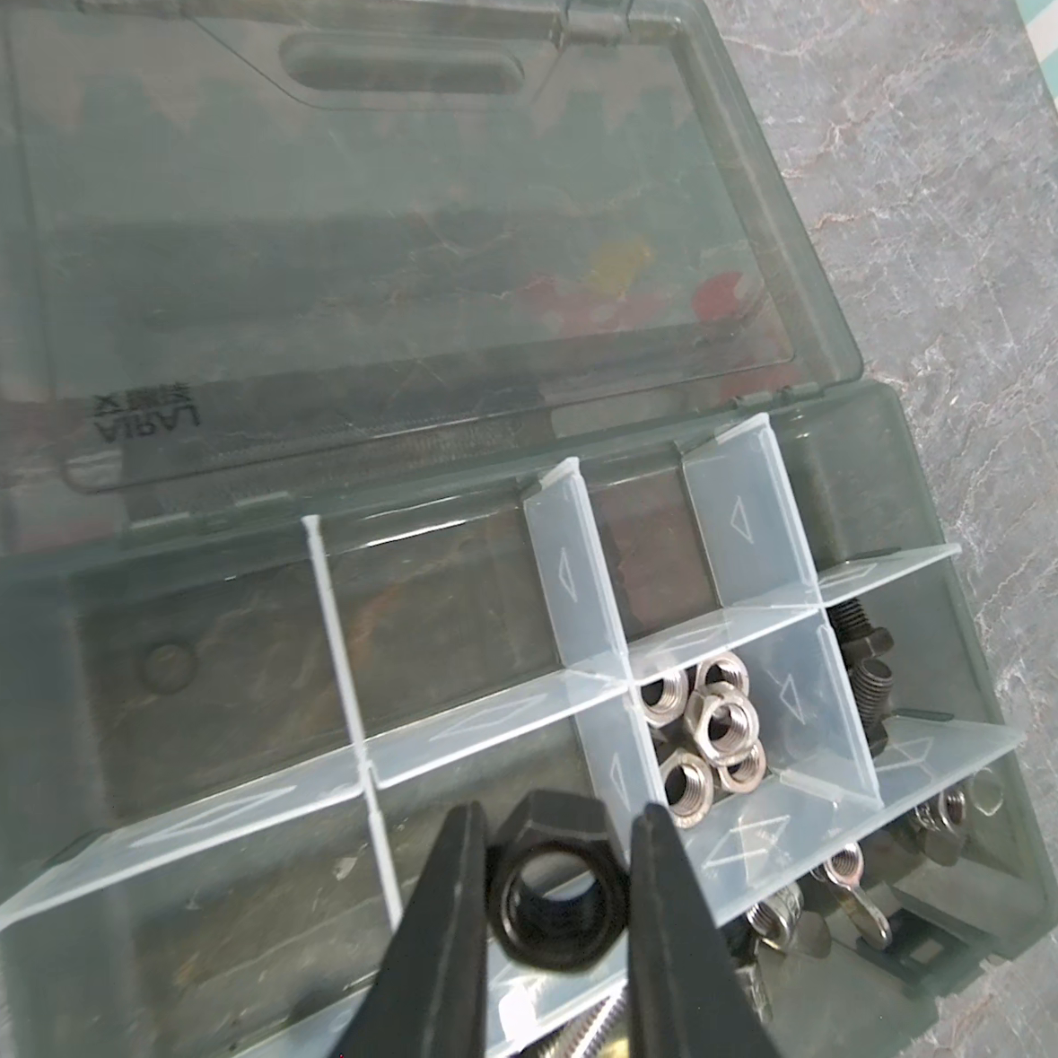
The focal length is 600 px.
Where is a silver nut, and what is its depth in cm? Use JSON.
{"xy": [685, 772], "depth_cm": 21.9}
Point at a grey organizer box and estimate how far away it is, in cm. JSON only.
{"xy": [422, 432], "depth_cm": 21.9}
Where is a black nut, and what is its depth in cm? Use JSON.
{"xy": [589, 917], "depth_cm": 7.5}
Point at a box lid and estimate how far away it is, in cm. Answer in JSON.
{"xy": [338, 237], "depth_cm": 22.3}
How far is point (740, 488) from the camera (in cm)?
21.9
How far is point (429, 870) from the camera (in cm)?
7.1
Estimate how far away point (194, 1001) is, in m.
0.168
